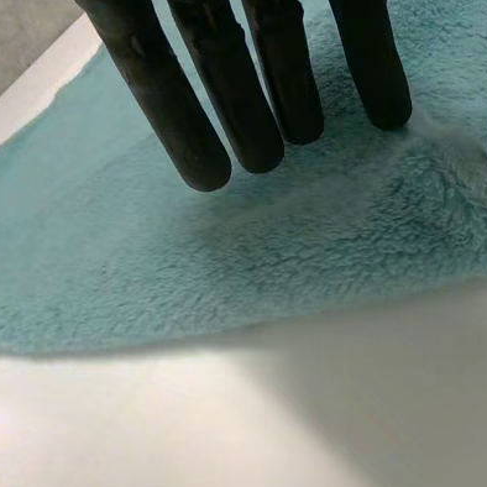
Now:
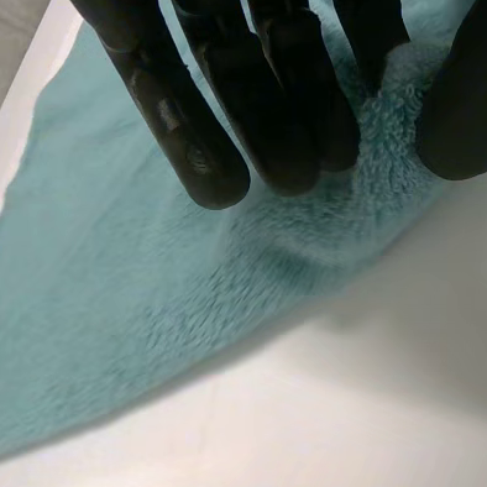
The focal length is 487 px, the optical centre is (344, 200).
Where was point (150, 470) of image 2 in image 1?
[48, 433]
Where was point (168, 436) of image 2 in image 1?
[76, 412]
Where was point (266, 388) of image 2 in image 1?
[171, 420]
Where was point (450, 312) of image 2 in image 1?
[356, 451]
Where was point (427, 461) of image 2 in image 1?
out of view
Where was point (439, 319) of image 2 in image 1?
[343, 451]
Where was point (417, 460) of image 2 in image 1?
out of view
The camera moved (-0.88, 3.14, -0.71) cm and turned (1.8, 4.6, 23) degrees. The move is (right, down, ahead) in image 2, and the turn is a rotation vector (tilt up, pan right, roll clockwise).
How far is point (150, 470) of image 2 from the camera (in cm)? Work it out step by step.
Match in image 1: (48, 433)
Lens distortion: small
Corrected for the turn = (48, 433) rotated by (-1.8, -4.6, -23) degrees = (114, 575)
Parallax in y = 575 - 470 = 105 px
Pixels from centre = 575 - 200 = 375 px
Depth = (focal length * move down - pixels from centre * move ahead) / parallax = (487 * 3.14 - 375 * (-0.71)) / 105 = (1529.18 - (-266.25)) / 105 = 1795.43 / 105 = 17.1 cm
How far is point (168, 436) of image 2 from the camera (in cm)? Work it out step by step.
Match in image 1: (76, 412)
Lens distortion: small
Corrected for the turn = (76, 412) rotated by (-1.8, -4.6, -23) degrees = (134, 541)
Parallax in y = 541 - 436 = 105 px
Pixels from centre = 541 - 200 = 341 px
Depth = (focal length * move down - pixels from centre * move ahead) / parallax = (487 * 3.14 - 341 * (-0.71)) / 105 = (1529.18 - (-242.11)) / 105 = 1771.29 / 105 = 16.9 cm
